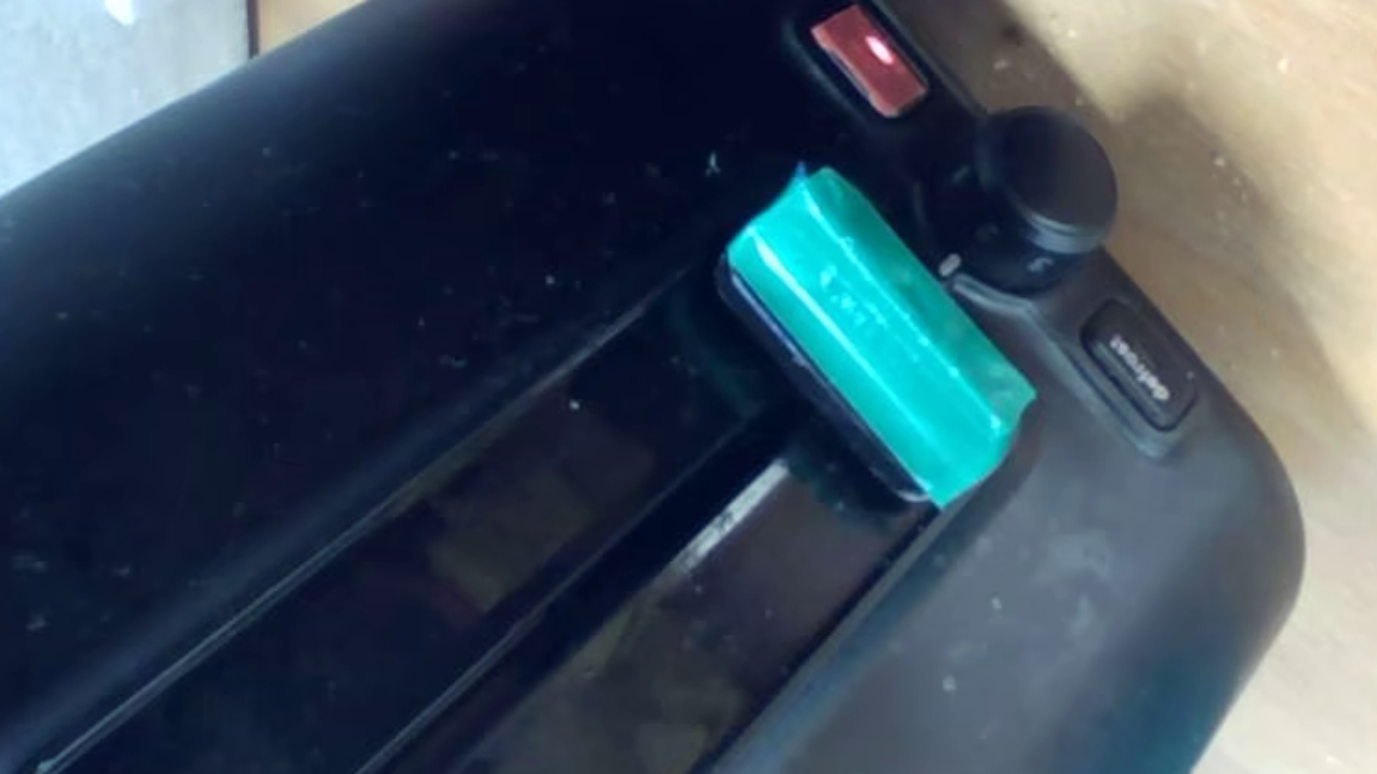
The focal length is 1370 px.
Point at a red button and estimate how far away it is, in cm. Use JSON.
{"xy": [853, 39], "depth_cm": 29.0}
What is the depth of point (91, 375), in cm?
19.3
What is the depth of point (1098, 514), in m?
0.27
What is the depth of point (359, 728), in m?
0.19
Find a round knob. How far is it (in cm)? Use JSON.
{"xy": [1034, 191], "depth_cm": 27.4}
